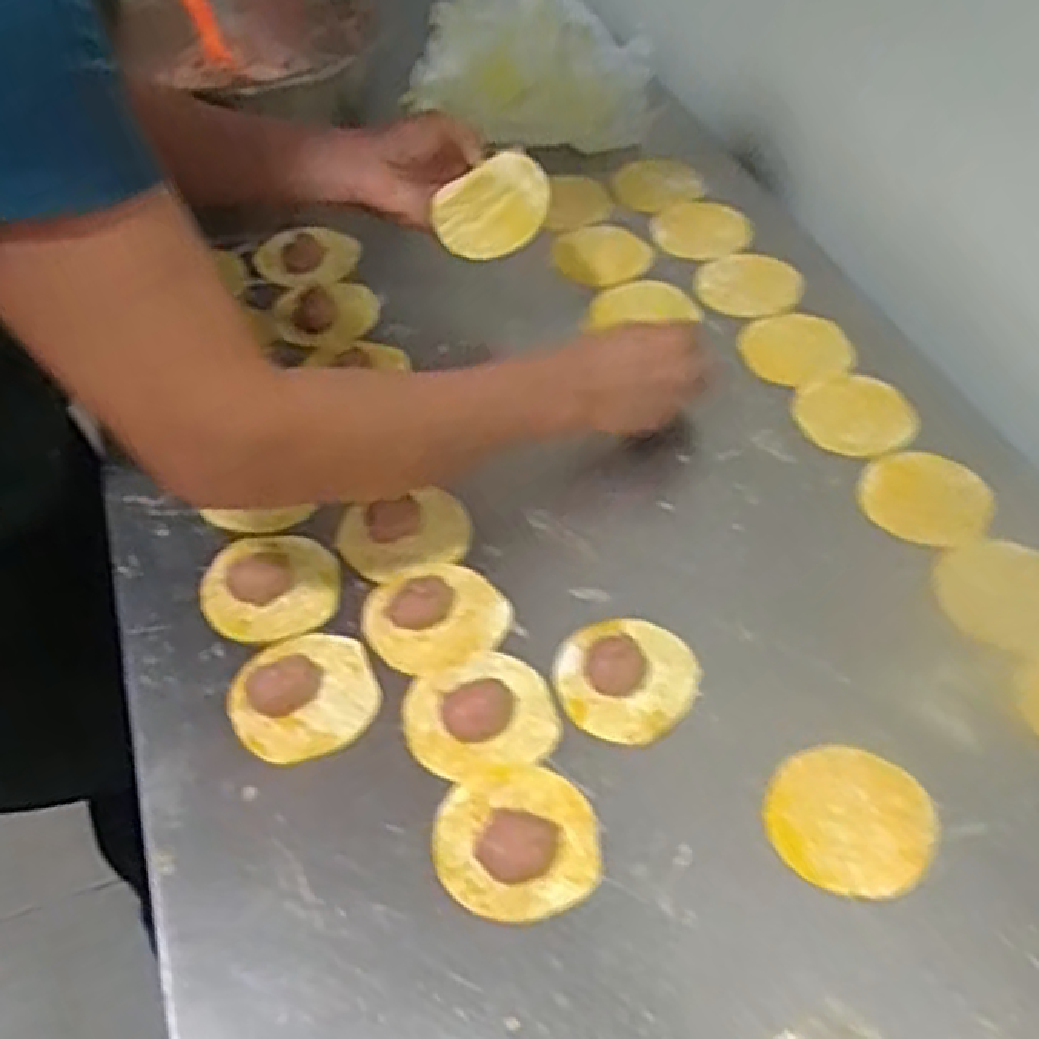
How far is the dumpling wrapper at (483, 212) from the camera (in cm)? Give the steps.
Endpoints: (439, 242), (546, 173)
True size ≈ 9.0 cm
Size in the image = √((546 - 439)² + (242 - 173)²) = 127 px
Focal length ≈ 1050 px
Depth = focal length × true size / size in the image = 1050 × 9.0 / 127 = 74.4 cm
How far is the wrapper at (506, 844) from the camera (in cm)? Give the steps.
Endpoints: (431, 844), (601, 844)
True size ≈ 8.7 cm
Size in the image = 601 - 431 = 170 px
Depth = focal length × true size / size in the image = 1050 × 8.7 / 170 = 53.7 cm
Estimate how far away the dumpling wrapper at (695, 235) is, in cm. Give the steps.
Endpoints: (649, 231), (753, 231)
True size ≈ 9.1 cm
Size in the image = 753 - 649 = 104 px
Depth = focal length × true size / size in the image = 1050 × 9.1 / 104 = 91.9 cm
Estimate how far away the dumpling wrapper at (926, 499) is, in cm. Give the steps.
Endpoints: (859, 477), (991, 521)
True size ≈ 9.3 cm
Size in the image = √((991 - 859)² + (521 - 477)²) = 139 px
Depth = focal length × true size / size in the image = 1050 × 9.3 / 139 = 70.3 cm
